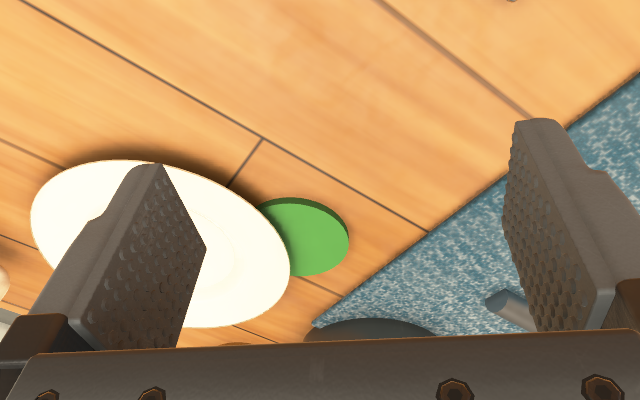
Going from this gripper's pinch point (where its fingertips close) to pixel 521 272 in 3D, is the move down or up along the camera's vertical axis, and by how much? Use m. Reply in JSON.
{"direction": "down", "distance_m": 0.021}

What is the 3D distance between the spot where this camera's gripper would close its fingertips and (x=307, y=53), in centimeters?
18.8

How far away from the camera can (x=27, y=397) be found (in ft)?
0.228

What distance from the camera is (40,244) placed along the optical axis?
1.373 feet

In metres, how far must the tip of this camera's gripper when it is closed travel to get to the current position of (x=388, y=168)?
0.230

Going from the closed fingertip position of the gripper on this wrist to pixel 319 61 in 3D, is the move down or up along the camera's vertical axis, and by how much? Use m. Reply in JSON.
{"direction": "up", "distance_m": 0.091}

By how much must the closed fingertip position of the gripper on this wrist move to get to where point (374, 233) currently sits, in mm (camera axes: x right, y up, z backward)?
(45, -33, -276)

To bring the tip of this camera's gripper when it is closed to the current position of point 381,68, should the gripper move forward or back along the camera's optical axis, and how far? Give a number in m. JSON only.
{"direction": "forward", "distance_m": 0.166}

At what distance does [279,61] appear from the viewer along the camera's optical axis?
298mm

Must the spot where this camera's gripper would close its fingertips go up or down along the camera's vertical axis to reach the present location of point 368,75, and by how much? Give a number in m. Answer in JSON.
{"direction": "up", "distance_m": 0.083}

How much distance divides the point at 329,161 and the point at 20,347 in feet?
0.929

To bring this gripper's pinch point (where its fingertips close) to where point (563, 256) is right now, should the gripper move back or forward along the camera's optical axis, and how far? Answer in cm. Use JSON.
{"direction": "back", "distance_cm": 4.6}

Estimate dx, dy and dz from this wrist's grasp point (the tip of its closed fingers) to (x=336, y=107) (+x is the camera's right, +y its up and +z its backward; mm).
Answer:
(7, 65, -188)

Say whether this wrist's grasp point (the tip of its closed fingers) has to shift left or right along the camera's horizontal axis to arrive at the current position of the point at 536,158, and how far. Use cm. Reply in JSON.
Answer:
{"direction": "right", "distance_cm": 4.3}

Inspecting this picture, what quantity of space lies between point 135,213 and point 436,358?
0.082 meters

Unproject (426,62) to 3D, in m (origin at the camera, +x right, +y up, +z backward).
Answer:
(0.070, 0.090, -0.292)

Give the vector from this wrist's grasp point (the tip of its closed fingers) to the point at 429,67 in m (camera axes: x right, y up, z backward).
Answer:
(0.067, 0.086, -0.163)

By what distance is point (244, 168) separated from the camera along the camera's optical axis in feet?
1.193

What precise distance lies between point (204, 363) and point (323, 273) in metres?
0.388

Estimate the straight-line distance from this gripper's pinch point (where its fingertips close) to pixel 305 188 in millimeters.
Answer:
244
